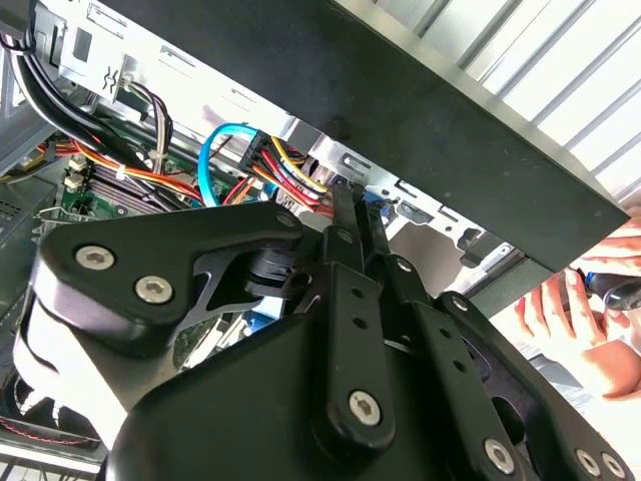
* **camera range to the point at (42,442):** 13 in
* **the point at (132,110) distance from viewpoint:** 12 in
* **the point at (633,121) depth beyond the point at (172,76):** 7 in
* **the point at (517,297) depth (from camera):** 7 in
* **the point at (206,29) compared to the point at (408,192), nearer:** the point at (206,29)
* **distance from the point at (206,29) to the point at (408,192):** 4 in
